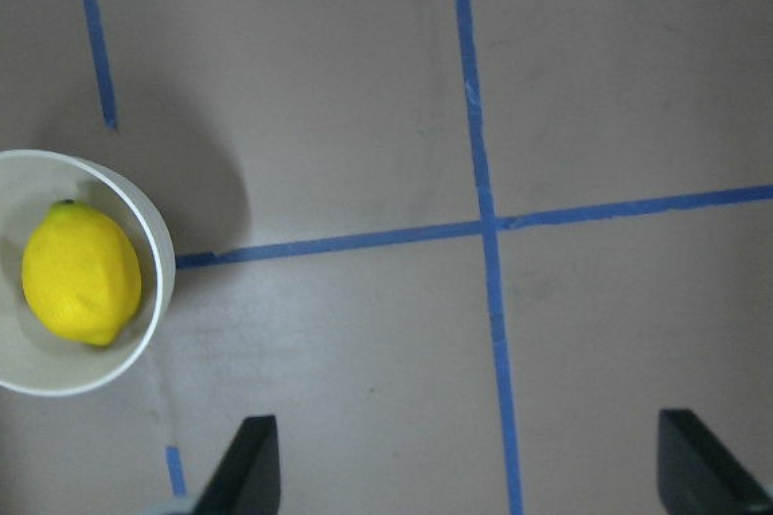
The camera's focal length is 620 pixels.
### can u tell if the bowl located at column 28, row 359 is left or right of gripper
left

### How far is it, along the gripper's heading, from the fingertips to the bowl located at column 28, row 359? Give it in centimetres. Leave out the unit.
23.5

